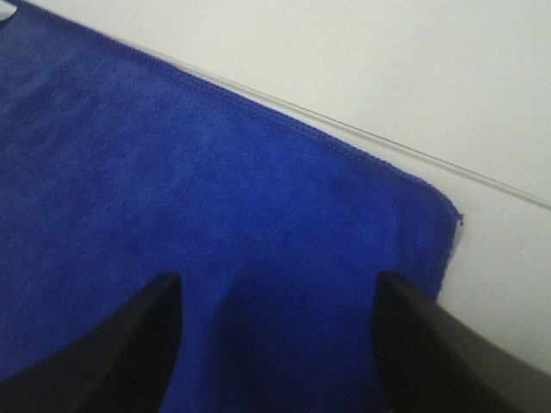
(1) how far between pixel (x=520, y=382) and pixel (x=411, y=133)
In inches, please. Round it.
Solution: About 5 inches.
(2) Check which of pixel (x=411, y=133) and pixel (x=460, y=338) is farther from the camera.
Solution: Pixel (x=411, y=133).
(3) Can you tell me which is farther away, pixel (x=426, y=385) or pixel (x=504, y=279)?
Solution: Pixel (x=504, y=279).
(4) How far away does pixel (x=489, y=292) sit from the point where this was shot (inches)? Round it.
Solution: About 6 inches.
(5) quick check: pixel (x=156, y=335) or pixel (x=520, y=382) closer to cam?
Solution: Pixel (x=520, y=382).
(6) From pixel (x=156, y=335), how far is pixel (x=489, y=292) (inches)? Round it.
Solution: About 4 inches.
